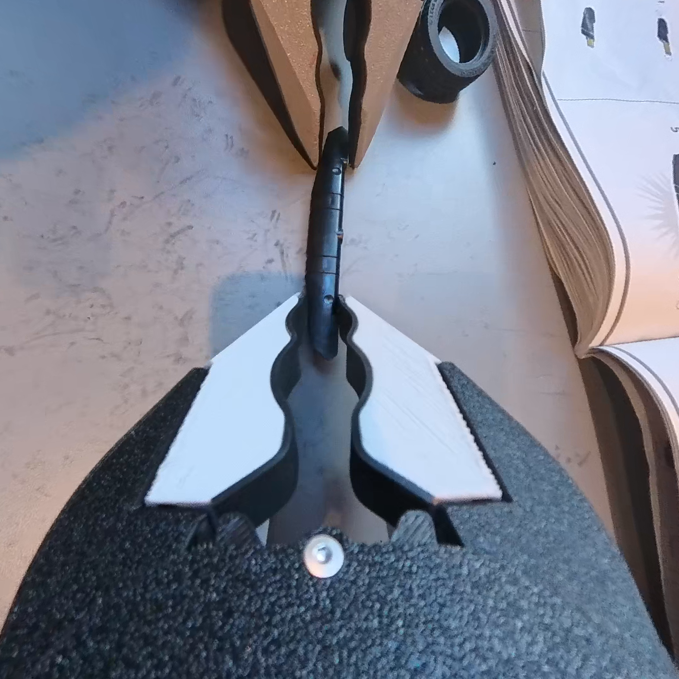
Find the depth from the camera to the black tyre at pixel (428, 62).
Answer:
17 cm
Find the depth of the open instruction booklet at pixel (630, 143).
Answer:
17 cm
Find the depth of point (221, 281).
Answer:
15 cm
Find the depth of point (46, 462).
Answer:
13 cm
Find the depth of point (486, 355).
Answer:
16 cm
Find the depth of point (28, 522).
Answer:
12 cm
